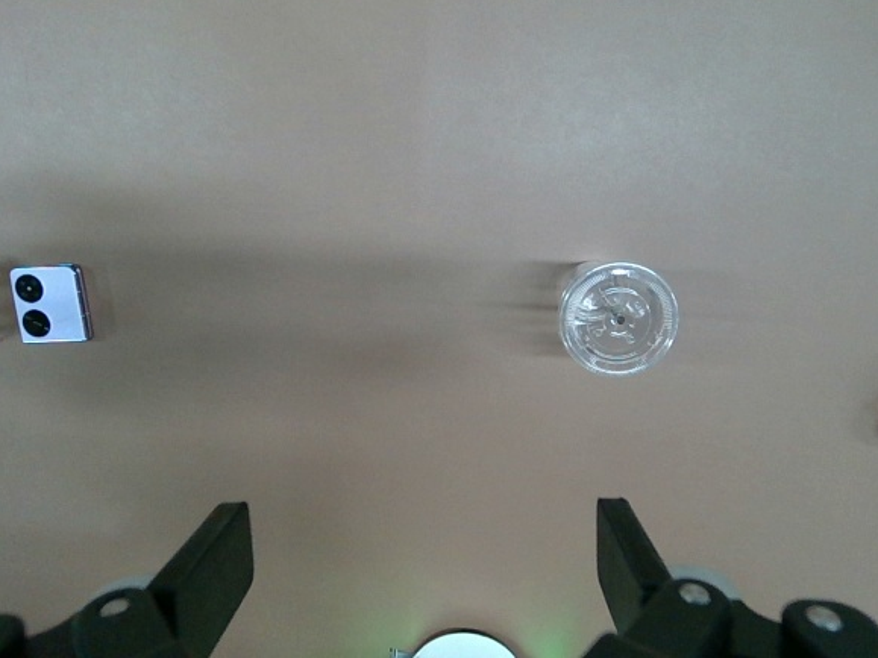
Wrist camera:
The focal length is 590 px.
Does the phone measure wider than 1 in across?
1) No 2) Yes
-> 2
What depth would a depth sensor at the camera report for the phone?
1) 25.2 in 2) 44.3 in
-> 1
